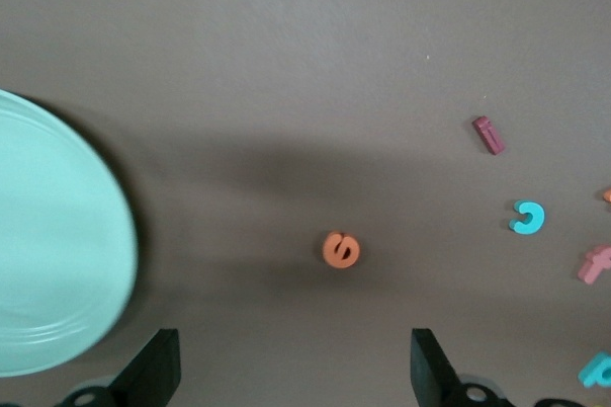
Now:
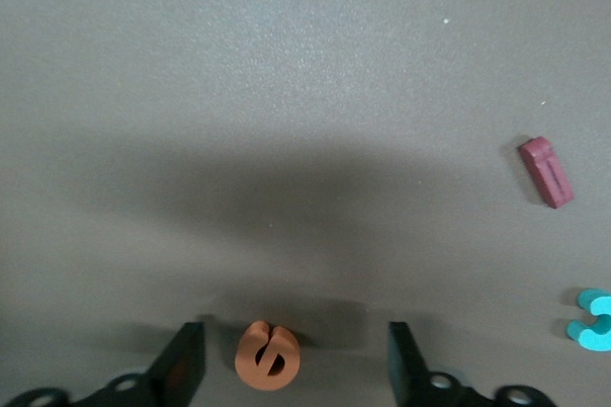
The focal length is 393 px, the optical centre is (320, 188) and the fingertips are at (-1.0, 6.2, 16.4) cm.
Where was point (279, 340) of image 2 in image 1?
[348, 239]
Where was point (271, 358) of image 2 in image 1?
[343, 249]
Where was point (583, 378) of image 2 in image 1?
[520, 251]
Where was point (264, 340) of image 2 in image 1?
[339, 239]
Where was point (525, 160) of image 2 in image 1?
[476, 129]
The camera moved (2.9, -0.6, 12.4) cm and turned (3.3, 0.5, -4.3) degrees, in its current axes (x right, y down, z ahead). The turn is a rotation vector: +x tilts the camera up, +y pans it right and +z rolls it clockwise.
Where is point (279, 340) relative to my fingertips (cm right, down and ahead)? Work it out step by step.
Match in image 1: (348, 239)
Lens distortion: small
With the camera's turn undone = (348, 239) rotated by (-3.3, -0.5, 4.3) degrees = (340, 264)
Parallax in y = 264 - 340 = -76 px
Pixels from centre = 264 - 188 = 76 px
Depth = (focal length * move down - pixels from centre * move ahead) / parallax = (393 * (-0.6) - 76 * 12.4) / (-76) = (-235.8 - 942.4) / (-76) = -1178.2 / (-76) = 15.5 cm
Right of the camera = (x - centre x) * depth / focal length = (279 - 320) * 15.5 / 393 = -1.6 cm
Down from the camera = (y - centre y) * depth / focal length = (340 - 188) * 15.5 / 393 = 6.0 cm
From the fingertips = (right, down, depth) - fingertips = (-1.6, 6.0, 15.5) - (-1.0, 6.2, 16.4) = (-0.6, -0.2, -0.9) cm
Between the fingers? yes
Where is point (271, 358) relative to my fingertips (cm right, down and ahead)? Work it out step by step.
Match in image 1: (343, 249)
Lens distortion: small
With the camera's turn undone = (343, 249) rotated by (-3.3, -0.5, 4.3) degrees = (334, 274)
Parallax in y = 274 - 358 = -84 px
Pixels from centre = 274 - 188 = 86 px
Depth = (focal length * move down - pixels from centre * move ahead) / parallax = (393 * (-0.6) - 86 * 12.4) / (-84) = (-235.8 - 1066.4) / (-84) = -1302.2 / (-84) = 15.5 cm
Right of the camera = (x - centre x) * depth / focal length = (271 - 320) * 15.5 / 393 = -1.9 cm
Down from the camera = (y - centre y) * depth / focal length = (358 - 188) * 15.5 / 393 = 6.7 cm
From the fingertips = (right, down, depth) - fingertips = (-1.9, 6.7, 15.5) - (-1.0, 6.2, 16.4) = (-0.9, 0.5, -0.9) cm
Between the fingers? yes
